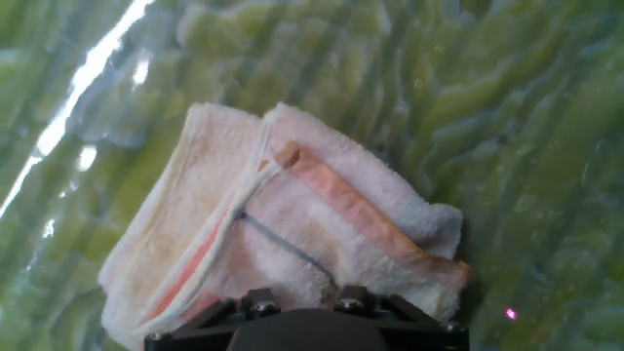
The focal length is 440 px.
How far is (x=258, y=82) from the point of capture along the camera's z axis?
27.9cm

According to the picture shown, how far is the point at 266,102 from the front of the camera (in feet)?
0.91

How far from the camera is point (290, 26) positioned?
278mm

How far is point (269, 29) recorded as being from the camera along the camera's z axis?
0.913 ft

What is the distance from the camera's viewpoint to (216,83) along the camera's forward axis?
27.9 centimetres

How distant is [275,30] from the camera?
0.28 metres

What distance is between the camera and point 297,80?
10.97 inches

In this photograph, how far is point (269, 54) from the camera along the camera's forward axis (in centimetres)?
27.9
